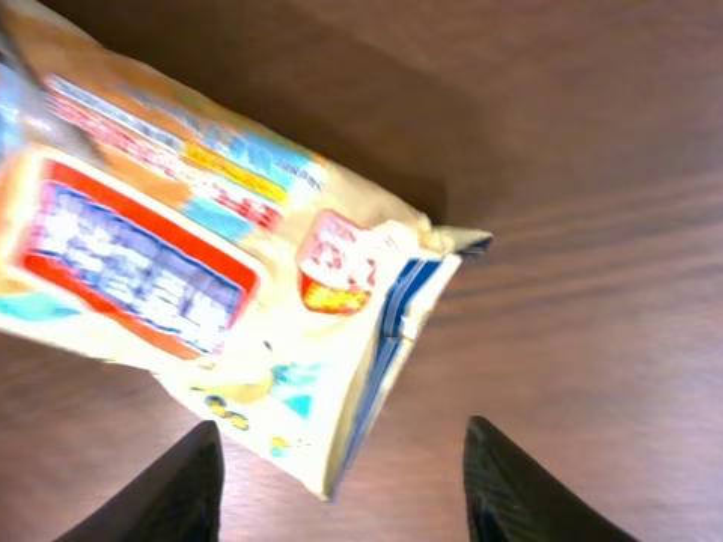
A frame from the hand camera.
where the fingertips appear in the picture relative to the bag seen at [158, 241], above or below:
below
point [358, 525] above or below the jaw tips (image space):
below
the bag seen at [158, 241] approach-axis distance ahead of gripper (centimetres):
6.4
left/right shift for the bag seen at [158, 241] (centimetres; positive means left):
5.5
